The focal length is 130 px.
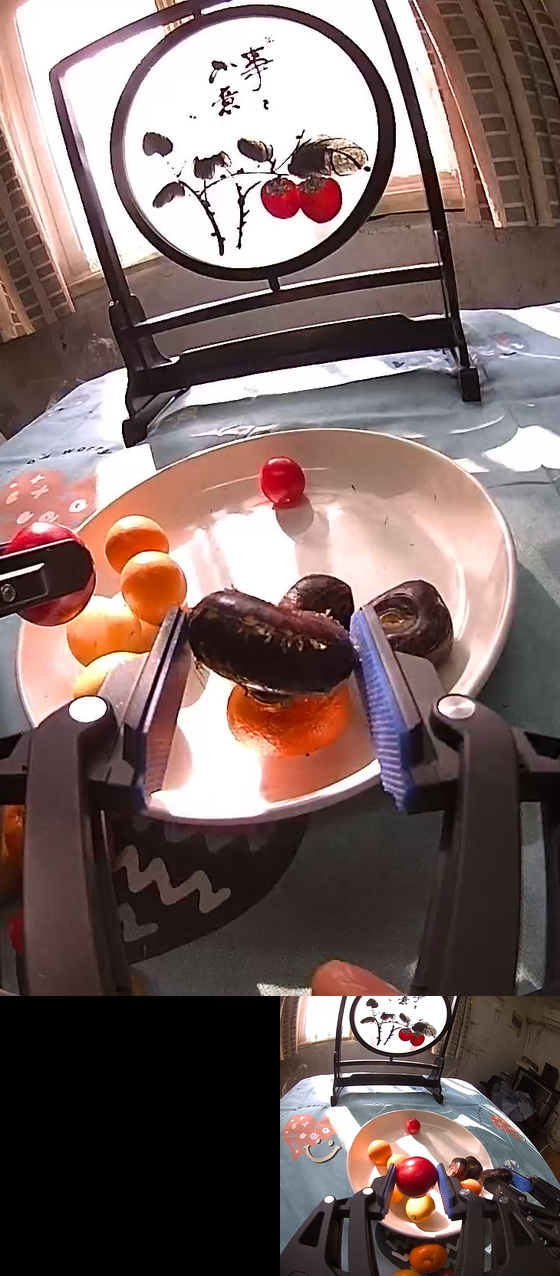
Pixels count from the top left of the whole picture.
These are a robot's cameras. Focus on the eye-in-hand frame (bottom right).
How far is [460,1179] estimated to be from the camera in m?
0.19

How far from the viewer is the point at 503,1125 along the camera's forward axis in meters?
0.40

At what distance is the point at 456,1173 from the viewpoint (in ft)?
0.62

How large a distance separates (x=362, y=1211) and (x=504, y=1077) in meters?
1.63

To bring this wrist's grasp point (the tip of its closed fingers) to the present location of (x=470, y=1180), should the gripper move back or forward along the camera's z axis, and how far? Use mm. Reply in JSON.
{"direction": "forward", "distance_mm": 48}

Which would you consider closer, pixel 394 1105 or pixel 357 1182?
pixel 357 1182

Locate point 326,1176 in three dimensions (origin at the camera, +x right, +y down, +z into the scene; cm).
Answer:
(-15.2, 6.8, 17.0)

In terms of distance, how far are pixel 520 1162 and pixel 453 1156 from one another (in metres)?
0.21

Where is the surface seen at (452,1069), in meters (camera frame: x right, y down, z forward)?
(0.298, -0.585, 1.047)

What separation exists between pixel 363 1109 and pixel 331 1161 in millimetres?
162

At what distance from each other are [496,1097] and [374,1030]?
41.84 inches

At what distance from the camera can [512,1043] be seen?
0.96 metres

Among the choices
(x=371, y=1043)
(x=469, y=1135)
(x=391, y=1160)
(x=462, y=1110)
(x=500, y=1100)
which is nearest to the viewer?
(x=391, y=1160)

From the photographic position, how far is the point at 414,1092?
0.47m

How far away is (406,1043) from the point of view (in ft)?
1.08

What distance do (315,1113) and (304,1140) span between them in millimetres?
97

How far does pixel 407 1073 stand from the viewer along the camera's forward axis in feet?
3.28

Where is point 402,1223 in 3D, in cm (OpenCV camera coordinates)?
(-2.0, 11.1, 14.0)

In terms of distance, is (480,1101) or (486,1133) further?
(480,1101)

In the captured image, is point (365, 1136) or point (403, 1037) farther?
point (403, 1037)

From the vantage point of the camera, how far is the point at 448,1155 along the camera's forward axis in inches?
10.31

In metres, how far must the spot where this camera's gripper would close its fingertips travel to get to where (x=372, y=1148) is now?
0.09

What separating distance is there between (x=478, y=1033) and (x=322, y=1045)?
1.33m

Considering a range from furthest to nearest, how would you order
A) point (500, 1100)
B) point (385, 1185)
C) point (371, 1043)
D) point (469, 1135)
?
point (500, 1100), point (371, 1043), point (469, 1135), point (385, 1185)

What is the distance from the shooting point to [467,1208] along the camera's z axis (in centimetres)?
6.5

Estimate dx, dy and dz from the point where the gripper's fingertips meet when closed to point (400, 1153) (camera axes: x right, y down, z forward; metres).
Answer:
(-0.032, 0.001, 0.108)

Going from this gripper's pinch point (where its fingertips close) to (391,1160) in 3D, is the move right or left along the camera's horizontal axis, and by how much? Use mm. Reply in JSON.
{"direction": "left", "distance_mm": 36}
